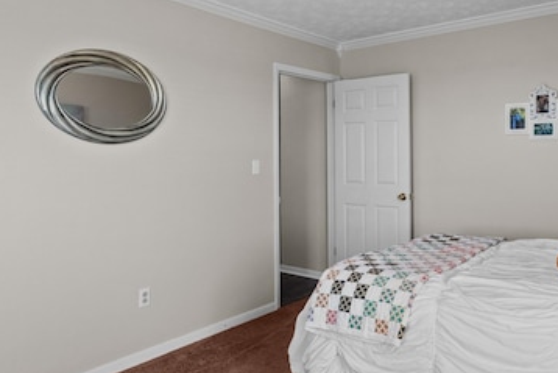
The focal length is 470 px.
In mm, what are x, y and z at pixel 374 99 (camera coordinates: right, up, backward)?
(910, 822, -4312)

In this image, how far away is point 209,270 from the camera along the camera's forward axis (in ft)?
11.9

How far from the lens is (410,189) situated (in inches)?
163

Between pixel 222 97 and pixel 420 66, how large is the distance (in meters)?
1.80

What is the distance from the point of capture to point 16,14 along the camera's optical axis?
2.66 m

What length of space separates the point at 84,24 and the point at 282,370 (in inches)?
93.7

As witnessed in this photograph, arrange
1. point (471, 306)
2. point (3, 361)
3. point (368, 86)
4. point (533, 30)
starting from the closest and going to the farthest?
point (471, 306) → point (3, 361) → point (533, 30) → point (368, 86)

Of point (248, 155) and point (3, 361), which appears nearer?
point (3, 361)

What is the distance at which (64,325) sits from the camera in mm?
2930

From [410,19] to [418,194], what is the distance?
152 cm

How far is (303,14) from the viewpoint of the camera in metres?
3.72

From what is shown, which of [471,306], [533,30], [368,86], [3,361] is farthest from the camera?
[368,86]

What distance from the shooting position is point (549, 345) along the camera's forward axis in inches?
63.8

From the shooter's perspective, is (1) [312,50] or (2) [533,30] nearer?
(2) [533,30]

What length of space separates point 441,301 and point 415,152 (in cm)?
245

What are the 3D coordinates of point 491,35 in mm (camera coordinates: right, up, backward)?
(1752, 1245, -3639)

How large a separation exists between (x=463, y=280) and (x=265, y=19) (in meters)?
2.70

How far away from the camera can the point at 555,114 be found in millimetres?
3336

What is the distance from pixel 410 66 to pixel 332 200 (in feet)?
4.93

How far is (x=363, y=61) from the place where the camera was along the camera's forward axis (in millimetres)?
4521

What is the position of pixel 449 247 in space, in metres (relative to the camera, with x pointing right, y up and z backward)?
(1.04, -0.36, -2.76)

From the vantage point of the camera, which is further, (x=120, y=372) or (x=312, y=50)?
(x=312, y=50)

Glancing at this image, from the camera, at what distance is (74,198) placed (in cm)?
294
